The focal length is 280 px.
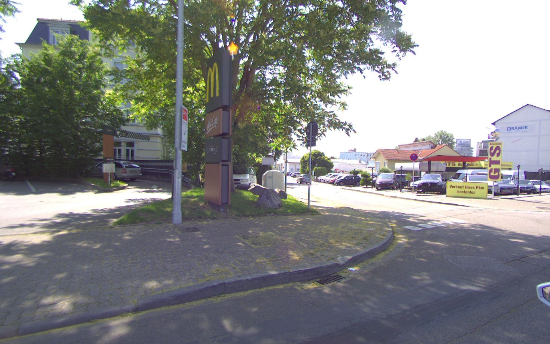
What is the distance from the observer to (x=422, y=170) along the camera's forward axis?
45.9m

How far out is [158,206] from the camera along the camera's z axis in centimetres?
753

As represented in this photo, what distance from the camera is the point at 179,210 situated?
7.39 meters

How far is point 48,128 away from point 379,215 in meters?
18.6

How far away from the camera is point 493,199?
17765 mm

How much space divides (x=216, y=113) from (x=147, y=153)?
23.1 m

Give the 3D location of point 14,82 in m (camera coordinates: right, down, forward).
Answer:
(-16.59, -5.56, 17.83)

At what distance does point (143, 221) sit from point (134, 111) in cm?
882

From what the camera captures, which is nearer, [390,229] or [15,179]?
[390,229]

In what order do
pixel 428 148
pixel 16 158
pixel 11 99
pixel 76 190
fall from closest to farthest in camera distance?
1. pixel 76 190
2. pixel 11 99
3. pixel 16 158
4. pixel 428 148

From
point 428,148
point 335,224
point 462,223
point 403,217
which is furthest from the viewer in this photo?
point 428,148

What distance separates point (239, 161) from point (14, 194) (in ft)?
36.3

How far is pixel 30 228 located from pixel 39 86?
49.9 ft

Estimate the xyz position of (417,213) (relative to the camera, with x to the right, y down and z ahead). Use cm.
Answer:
(552, 147, 1111)

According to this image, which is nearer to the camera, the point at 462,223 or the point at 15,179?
the point at 462,223

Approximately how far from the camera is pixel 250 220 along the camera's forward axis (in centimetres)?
735

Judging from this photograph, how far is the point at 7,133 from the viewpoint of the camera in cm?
1775

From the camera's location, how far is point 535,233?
24.7ft

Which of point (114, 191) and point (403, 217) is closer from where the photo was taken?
point (403, 217)

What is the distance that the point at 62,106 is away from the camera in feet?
61.3

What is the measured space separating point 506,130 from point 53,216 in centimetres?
7367

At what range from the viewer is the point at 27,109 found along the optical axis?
53.7ft

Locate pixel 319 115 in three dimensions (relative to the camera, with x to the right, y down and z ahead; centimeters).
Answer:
(193, -254, 1282)
